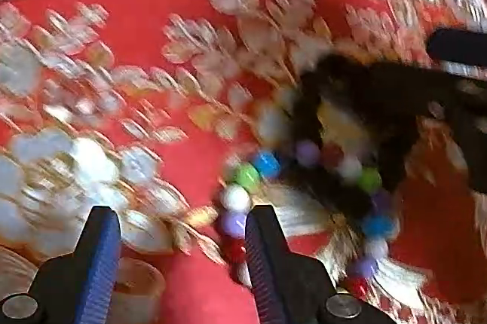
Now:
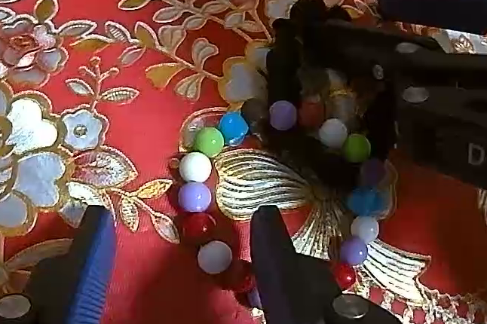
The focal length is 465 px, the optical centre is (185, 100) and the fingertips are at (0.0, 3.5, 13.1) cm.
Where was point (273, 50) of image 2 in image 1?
[297, 95]
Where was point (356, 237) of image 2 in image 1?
[368, 256]
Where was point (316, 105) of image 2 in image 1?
[334, 143]
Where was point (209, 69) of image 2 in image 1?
[243, 112]
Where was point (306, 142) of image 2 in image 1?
[326, 176]
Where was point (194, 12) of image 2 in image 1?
[229, 60]
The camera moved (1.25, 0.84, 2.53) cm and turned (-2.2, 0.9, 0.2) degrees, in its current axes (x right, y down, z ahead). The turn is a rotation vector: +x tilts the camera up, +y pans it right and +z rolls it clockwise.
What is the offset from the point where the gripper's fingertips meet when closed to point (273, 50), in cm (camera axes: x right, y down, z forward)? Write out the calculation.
Same point in image 1: (297, 95)
Lens distortion: small
With the camera's turn undone = (297, 95) rotated by (2.2, -0.9, -0.2) degrees = (289, 77)
Shift in y = 77 - 50 = 27 px
Pixels from centre = 77 - 100 = -23 px
Depth = (focal length * move down - pixels from centre * move ahead) / shift = (465 * 0.84 - (-23) * 2.53) / 27 = (390.6 - (-58.19)) / 27 = 448.79 / 27 = 16.6 cm
Right of the camera = (x - centre x) * depth / focal length = (273 - 185) * 16.6 / 465 = 3.1 cm
Down from the camera = (y - centre y) * depth / focal length = (50 - 100) * 16.6 / 465 = -1.8 cm
Offset = (right, down, depth) - fingertips = (3.1, -1.8, 16.6) - (0.0, 3.5, 13.1) = (3.1, -5.3, 3.5) cm
Would the fingertips close on that exact spot? no
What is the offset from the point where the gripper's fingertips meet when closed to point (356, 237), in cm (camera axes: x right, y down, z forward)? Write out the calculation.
Same point in image 1: (368, 256)
Lens distortion: too large to triangulate
Depth by eye ~ 13.6 cm
Right of the camera ~ 5.4 cm
Down from the camera ~ 4.4 cm
Offset = (right, down, depth) - fingertips = (5.4, 4.4, 13.6) - (0.0, 3.5, 13.1) = (5.4, 0.9, 0.5) cm
Would the fingertips close on that exact spot? no
